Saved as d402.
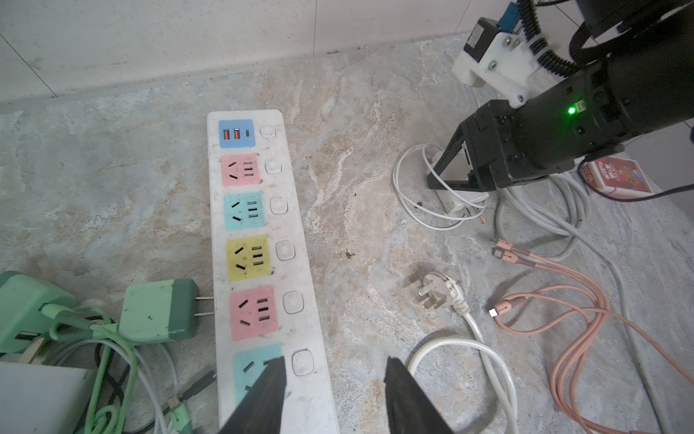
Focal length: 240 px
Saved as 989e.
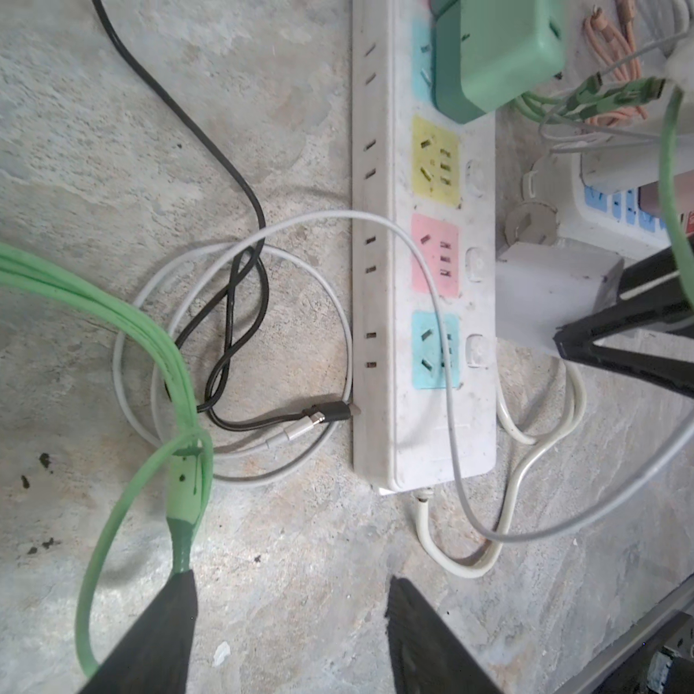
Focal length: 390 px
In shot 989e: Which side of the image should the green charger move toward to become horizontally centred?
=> left
